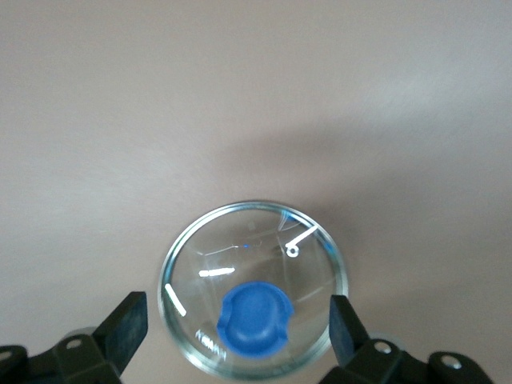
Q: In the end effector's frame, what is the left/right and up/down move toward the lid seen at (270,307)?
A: Shift 20 mm to the right and 29 mm down.
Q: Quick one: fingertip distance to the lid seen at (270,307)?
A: Distance is 76 mm.
